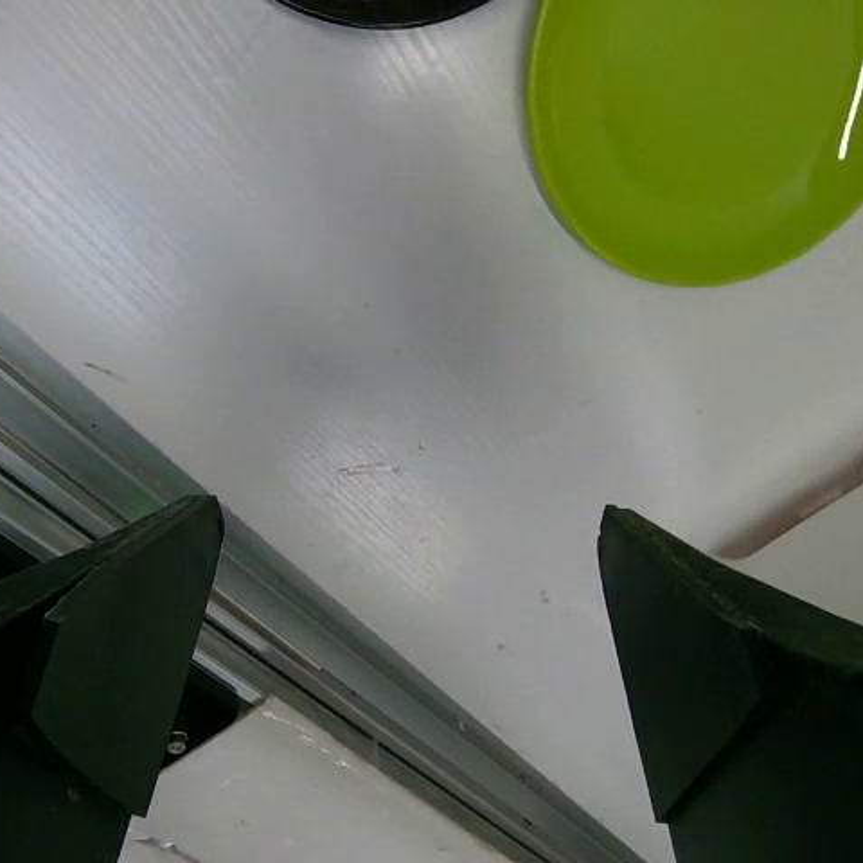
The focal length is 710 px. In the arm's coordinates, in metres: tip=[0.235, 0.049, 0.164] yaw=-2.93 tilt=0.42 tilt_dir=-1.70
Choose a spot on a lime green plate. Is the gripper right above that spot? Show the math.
Lime green plate: at (711, 133)
Where the gripper would land: (364, 301)
Offset right in the picture: about 0.132 m
Offset up in the picture: about 0.063 m
Picture right, in the arm's axes = (cos(yaw), sin(yaw)) = (cos(-2.93), sin(-2.93)) = (-0.978, -0.210)
Picture up, in the arm's axes = (-sin(yaw), cos(yaw)) = (0.210, -0.978)
Move = offset right * picture right + offset up * picture up = 0.132 * (-0.978, -0.210) + 0.063 * (0.210, -0.978) = (-0.116, -0.089) m
Goal = tip + move = (0.235, 0.049) + (-0.116, -0.089) = (0.119, -0.040) m
Length of the move = sqrt((-0.116)^2 + (-0.089)^2) = 0.146 m
Lined up (within 0.02 m)? 0.146 >= 0.02, so no
